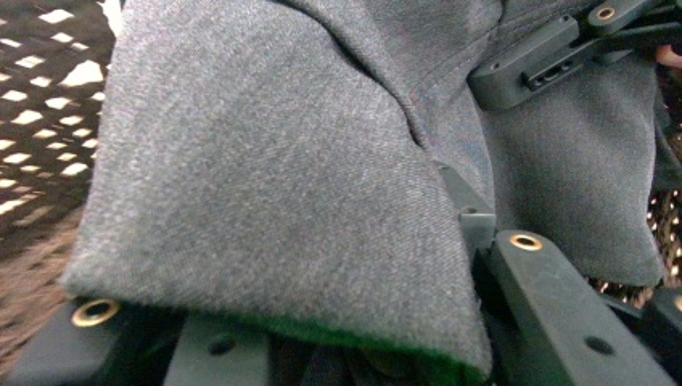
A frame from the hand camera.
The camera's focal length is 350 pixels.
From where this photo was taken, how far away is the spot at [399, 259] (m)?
around 0.060 m
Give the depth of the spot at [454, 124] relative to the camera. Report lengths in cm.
around 15.3 cm
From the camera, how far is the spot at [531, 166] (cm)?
around 16.7 cm
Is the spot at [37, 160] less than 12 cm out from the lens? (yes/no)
no
